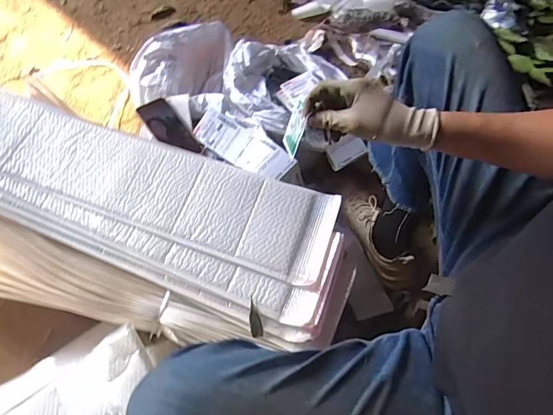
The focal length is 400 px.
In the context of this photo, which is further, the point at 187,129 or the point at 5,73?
the point at 5,73

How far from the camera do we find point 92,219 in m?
0.702

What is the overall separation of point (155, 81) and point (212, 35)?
21.8 centimetres

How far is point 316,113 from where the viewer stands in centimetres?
50.3

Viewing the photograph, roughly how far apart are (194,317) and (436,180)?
44.4 centimetres

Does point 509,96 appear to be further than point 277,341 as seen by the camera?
No

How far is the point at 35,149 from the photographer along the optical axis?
2.433ft

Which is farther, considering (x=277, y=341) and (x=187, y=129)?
(x=187, y=129)

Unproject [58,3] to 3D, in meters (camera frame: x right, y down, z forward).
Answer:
(-0.663, -0.622, 1.156)

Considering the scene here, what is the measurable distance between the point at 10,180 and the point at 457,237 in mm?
766

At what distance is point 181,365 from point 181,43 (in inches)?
33.07

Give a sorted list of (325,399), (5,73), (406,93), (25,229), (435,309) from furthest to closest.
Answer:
(5,73) > (25,229) > (406,93) > (435,309) > (325,399)

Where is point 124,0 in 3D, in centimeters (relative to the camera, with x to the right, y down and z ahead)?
(-46.3, -62.9, 117.2)

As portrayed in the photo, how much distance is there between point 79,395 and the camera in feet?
1.975

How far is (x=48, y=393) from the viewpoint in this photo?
0.622 m

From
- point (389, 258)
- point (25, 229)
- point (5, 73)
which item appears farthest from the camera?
point (5, 73)

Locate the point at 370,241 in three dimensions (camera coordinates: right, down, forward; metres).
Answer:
(0.191, 0.071, 0.839)

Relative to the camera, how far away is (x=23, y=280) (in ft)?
2.215

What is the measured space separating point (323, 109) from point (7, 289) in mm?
622

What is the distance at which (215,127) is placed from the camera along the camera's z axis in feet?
2.751

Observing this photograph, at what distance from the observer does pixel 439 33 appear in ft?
1.930

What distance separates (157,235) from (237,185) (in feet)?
0.560

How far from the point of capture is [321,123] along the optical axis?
19.95 inches
